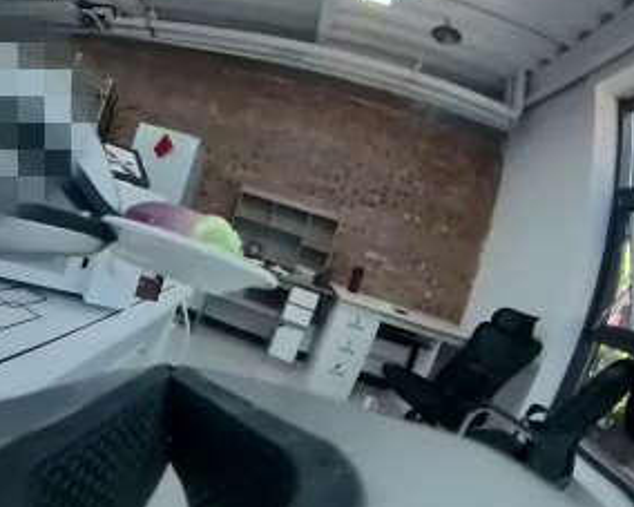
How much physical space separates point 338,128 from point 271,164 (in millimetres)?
678

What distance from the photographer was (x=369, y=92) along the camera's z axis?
2.994 metres

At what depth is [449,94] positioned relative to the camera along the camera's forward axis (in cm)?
270.7

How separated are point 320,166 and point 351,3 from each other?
1.356m

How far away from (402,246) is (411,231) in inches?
6.12

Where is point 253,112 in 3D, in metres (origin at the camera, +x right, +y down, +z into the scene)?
(-0.515, -1.268, 2.884)

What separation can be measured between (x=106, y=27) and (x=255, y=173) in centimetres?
212.9

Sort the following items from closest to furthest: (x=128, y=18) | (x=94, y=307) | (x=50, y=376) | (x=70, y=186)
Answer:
1. (x=70, y=186)
2. (x=50, y=376)
3. (x=94, y=307)
4. (x=128, y=18)

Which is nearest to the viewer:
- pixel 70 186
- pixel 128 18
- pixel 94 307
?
pixel 70 186

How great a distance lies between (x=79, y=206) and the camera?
13.3cm

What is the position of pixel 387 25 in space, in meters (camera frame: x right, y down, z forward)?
(0.696, -1.781, 2.529)

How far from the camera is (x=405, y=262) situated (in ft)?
10.343

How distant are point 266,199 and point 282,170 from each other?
11.91 inches

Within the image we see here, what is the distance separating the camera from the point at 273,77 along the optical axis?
2.879 meters

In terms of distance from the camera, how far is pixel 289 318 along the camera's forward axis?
266.4 cm

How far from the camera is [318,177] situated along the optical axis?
300.0cm

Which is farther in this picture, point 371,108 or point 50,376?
point 371,108

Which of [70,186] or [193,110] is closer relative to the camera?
[70,186]

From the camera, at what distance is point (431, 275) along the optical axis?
3.197 m

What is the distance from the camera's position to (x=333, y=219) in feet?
9.793

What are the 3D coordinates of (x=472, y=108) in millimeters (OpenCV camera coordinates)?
(1379, -1151, 2844)
